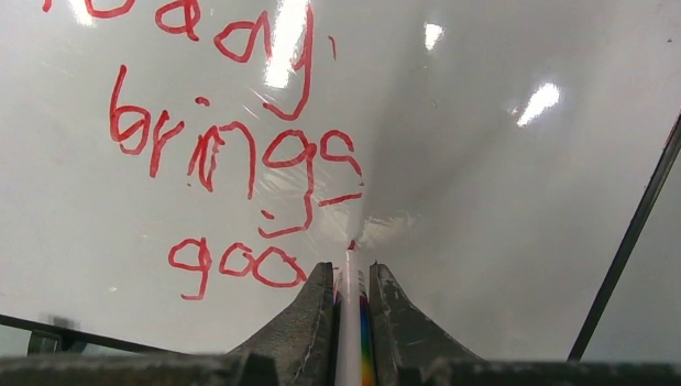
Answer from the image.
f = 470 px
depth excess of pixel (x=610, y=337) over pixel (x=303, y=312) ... 7 inches
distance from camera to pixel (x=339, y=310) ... 5 inches
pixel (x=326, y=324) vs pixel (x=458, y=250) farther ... Pixel (x=458, y=250)
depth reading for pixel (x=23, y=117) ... 8 inches
